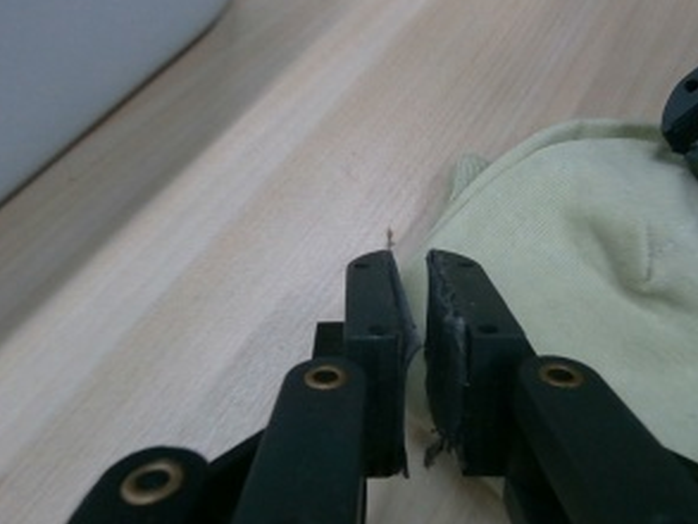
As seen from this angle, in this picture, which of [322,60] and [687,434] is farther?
[322,60]

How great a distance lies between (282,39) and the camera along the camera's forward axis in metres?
0.173

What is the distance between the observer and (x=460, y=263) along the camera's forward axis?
0.310ft

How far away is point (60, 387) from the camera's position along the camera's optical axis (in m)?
0.120

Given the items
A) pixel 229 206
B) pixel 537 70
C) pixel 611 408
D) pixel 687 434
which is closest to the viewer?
pixel 611 408

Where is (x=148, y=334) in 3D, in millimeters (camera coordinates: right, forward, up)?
(-48, 125, -17)

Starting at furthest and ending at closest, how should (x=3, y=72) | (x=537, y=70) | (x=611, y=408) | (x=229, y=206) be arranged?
(x=537, y=70)
(x=229, y=206)
(x=3, y=72)
(x=611, y=408)

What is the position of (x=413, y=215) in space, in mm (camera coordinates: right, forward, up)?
(18, 141, 13)

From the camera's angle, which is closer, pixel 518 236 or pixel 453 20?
pixel 518 236

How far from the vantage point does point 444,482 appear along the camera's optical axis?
109mm

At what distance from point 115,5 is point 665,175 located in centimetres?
13.6

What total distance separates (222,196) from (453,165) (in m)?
0.066

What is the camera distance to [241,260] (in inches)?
5.30

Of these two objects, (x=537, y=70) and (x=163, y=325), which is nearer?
(x=163, y=325)

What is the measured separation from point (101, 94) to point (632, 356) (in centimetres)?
14.5

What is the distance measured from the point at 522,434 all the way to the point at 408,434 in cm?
3.2

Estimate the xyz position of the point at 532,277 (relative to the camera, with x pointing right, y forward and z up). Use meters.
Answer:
(0.036, 0.099, -0.003)

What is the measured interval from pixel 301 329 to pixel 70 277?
0.198ft

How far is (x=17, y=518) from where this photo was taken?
107mm

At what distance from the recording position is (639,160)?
107 mm

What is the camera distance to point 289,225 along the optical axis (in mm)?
139

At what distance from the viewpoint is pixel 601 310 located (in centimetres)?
9.5

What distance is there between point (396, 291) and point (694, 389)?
57 mm
